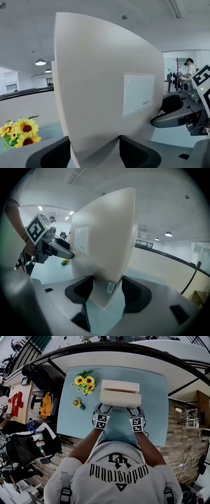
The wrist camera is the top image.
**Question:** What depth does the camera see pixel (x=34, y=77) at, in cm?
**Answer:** 494.7 cm

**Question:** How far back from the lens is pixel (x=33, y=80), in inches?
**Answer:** 190.0 in

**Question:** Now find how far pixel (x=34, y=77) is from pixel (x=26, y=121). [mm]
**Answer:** 7626 mm

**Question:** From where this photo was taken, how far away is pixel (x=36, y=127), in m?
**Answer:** 0.172 m

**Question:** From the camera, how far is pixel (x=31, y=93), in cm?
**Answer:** 35.2 cm

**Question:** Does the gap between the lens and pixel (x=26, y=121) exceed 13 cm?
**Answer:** yes

